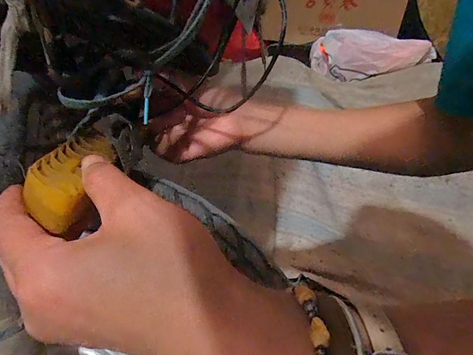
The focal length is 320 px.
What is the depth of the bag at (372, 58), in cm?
95.6
